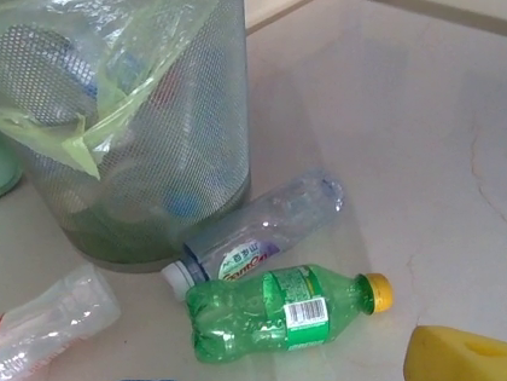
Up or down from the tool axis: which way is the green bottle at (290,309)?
Down
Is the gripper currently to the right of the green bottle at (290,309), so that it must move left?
No
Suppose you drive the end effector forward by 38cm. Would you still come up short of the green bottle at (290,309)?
No
